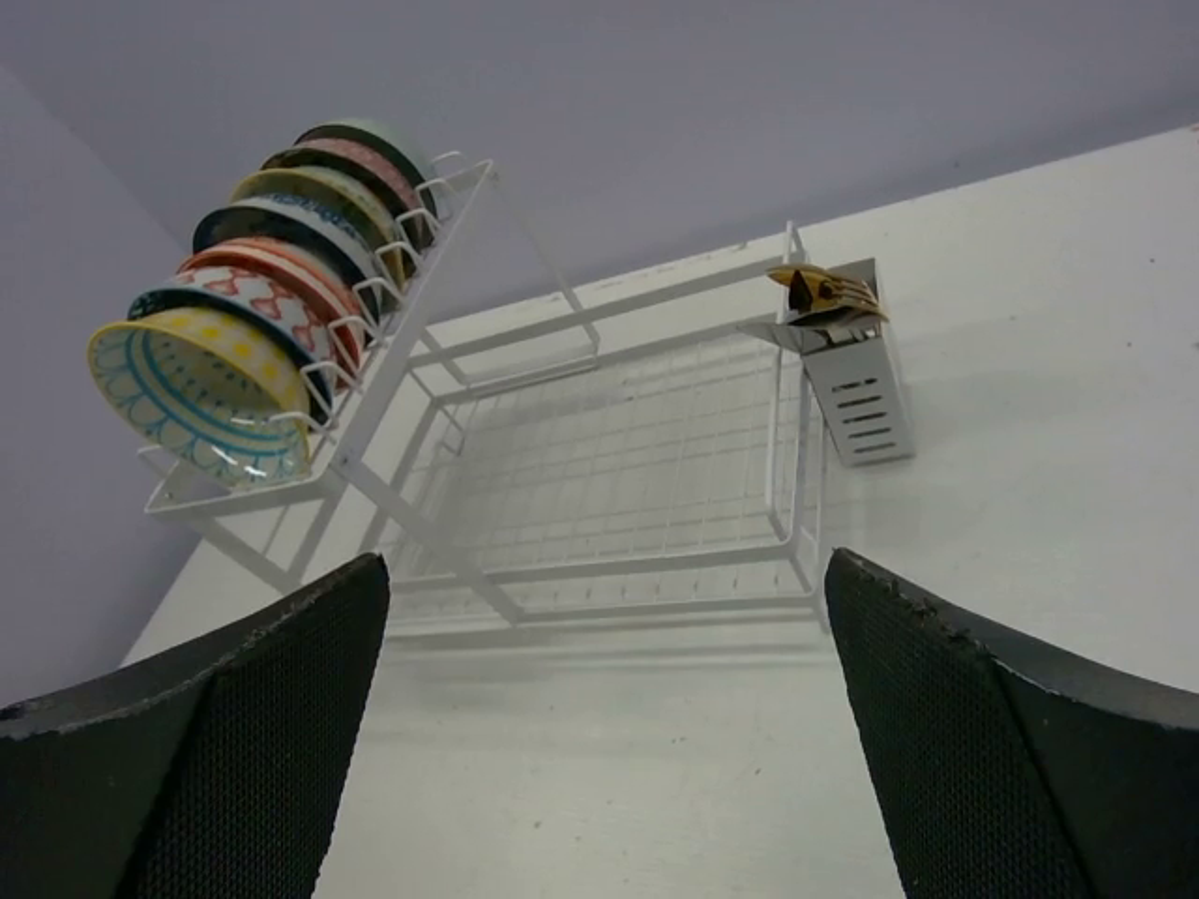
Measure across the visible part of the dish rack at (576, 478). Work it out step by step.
Physical size: about 36.3 cm
Edges: (477, 163), (485, 623)
Apparent size = sqrt((485 - 477)^2 + (623 - 163)^2) = 460 px
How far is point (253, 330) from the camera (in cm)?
38.3
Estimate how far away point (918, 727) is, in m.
0.10
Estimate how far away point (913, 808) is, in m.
0.11
